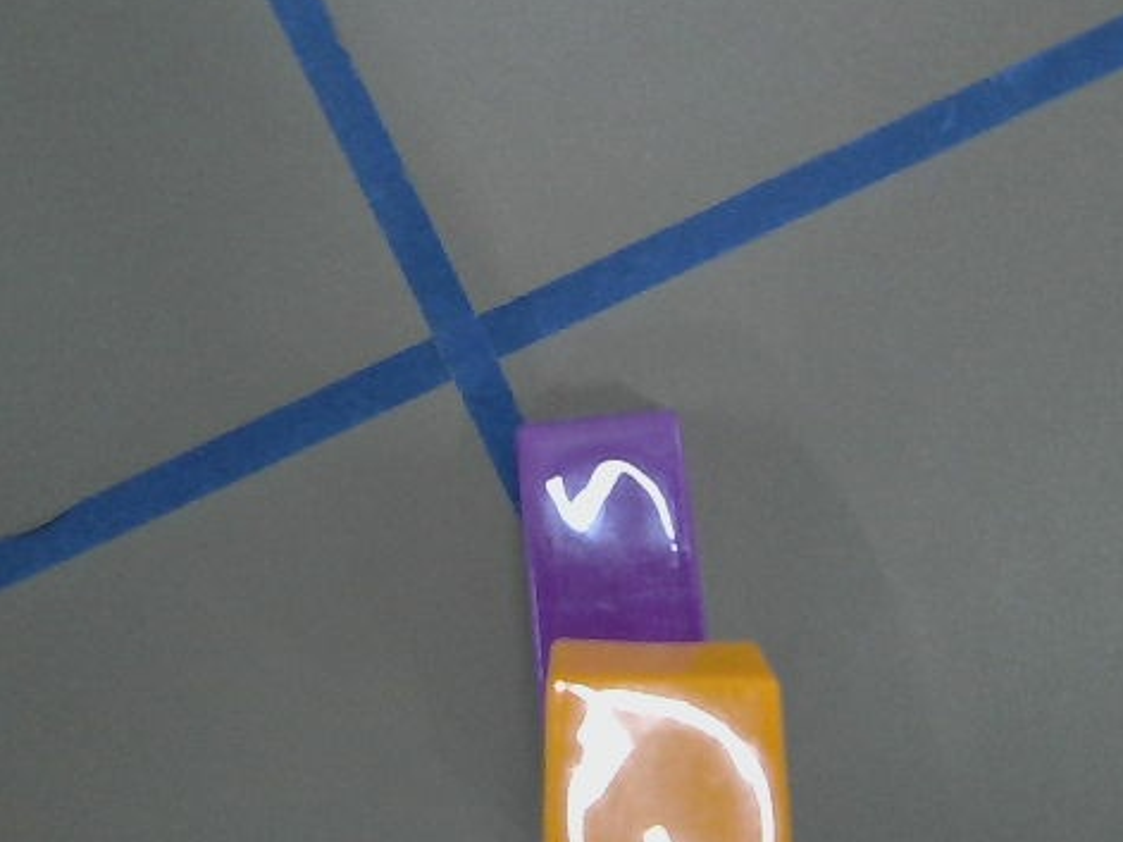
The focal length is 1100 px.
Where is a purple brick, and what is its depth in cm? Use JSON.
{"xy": [611, 540], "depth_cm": 19.9}
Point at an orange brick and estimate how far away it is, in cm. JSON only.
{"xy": [661, 812], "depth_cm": 14.3}
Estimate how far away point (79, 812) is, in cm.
23.2
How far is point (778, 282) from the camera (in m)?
0.227
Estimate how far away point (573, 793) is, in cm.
14.4
